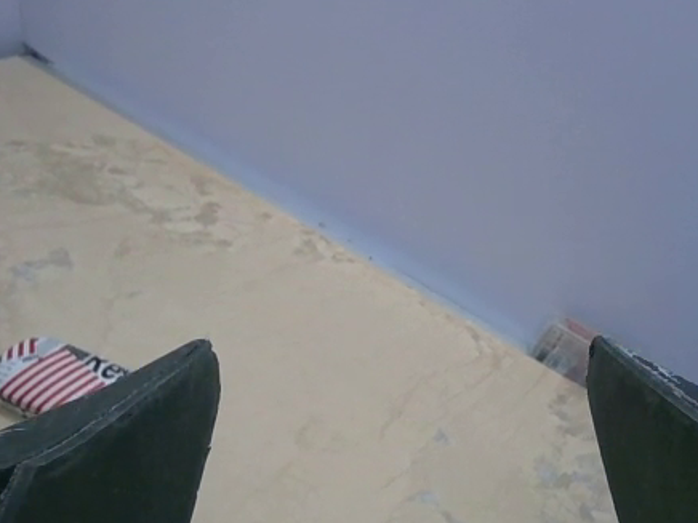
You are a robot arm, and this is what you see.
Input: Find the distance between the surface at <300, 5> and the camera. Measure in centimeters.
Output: 72.6
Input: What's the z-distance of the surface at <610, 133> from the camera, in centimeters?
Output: 61.7
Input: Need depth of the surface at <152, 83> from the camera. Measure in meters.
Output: 0.877
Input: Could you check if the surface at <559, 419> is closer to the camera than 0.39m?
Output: no
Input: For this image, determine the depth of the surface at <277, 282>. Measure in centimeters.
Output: 71.0
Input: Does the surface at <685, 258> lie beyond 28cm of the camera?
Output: yes
